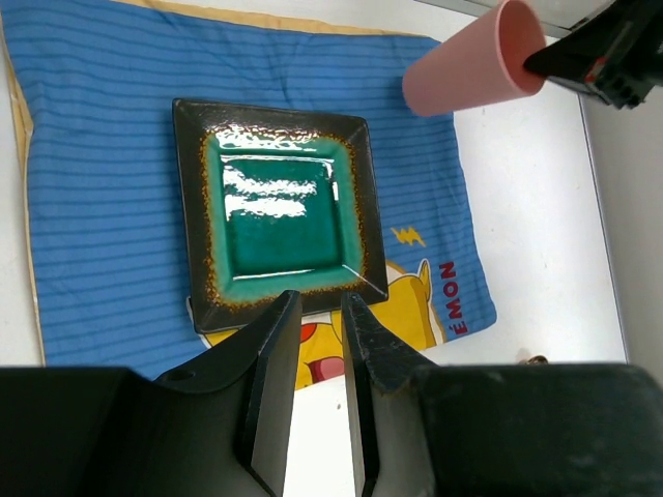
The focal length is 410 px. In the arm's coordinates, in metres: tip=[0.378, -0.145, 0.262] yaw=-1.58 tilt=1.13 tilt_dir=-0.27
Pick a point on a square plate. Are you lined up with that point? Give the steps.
Square plate: pixel (282, 214)
Spot straight below the gripper: (201, 314)
Offset right in the picture ≈ 0.075 m
Offset up in the picture ≈ 0.100 m
Picture right, in the arm's axes = (cos(yaw), sin(yaw)) = (cos(-1.58), sin(-1.58)) = (-0.009, -1.000)
Picture up, in the arm's axes = (-sin(yaw), cos(yaw)) = (1.000, -0.009)
Move = offset right × picture right + offset up × picture up = 0.075 × (-0.009, -1.000) + 0.100 × (1.000, -0.009) = (0.099, -0.076) m
Goal = tip + move = (0.378, -0.145) + (0.099, -0.076) = (0.477, -0.221) m
Length of the move = √(0.099² + (-0.076)²) = 0.125 m
Lined up (within 0.02 m)? 0.125 ≥ 0.02, so no
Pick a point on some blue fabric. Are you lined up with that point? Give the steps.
Blue fabric: pixel (102, 66)
Spot straight below the gripper: (201, 314)
Offset right in the picture ≈ -0.092 m
Offset up in the picture ≈ 0.206 m
Picture right, in the arm's axes = (cos(yaw), sin(yaw)) = (cos(-1.58), sin(-1.58)) = (-0.009, -1.000)
Picture up, in the arm's axes = (-sin(yaw), cos(yaw)) = (1.000, -0.009)
Move = offset right × picture right + offset up × picture up = -0.092 × (-0.009, -1.000) + 0.206 × (1.000, -0.009) = (0.207, 0.090) m
Goal = tip + move = (0.378, -0.145) + (0.207, 0.090) = (0.585, -0.055) m
Length of the move = √(0.207² + 0.090²) = 0.226 m
Lined up (within 0.02 m)? 0.226 ≥ 0.02, so no
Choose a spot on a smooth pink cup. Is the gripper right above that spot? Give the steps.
Smooth pink cup: pixel (474, 69)
Spot straight below the gripper: (201, 314)
Offset right in the picture ≈ 0.210 m
Offset up in the picture ≈ 0.222 m
Picture right, in the arm's axes = (cos(yaw), sin(yaw)) = (cos(-1.58), sin(-1.58)) = (-0.009, -1.000)
Picture up, in the arm's axes = (-sin(yaw), cos(yaw)) = (1.000, -0.009)
Move = offset right × picture right + offset up × picture up = 0.210 × (-0.009, -1.000) + 0.222 × (1.000, -0.009) = (0.220, -0.212) m
Goal = tip + move = (0.378, -0.145) + (0.220, -0.212) = (0.598, -0.357) m
Length of the move = √(0.220² + (-0.212)²) = 0.306 m
Lined up (within 0.02 m)? 0.306 ≥ 0.02, so no
